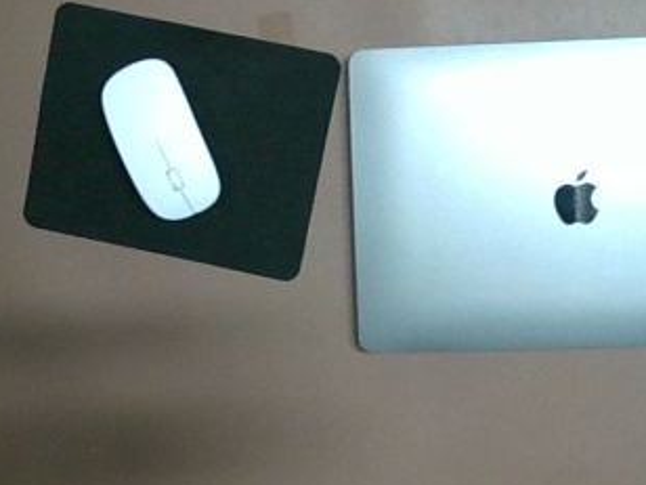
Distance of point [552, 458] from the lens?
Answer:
It's about 22.9 in away.
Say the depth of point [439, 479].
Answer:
Around 23.2 in.
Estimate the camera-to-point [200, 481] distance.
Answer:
The depth is 23.7 in.
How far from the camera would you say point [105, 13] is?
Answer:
The camera is 22.6 in from point [105, 13].
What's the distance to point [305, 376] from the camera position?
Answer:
It's 23.2 in away.
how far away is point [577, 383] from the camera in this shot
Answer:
The camera is 22.7 in from point [577, 383].
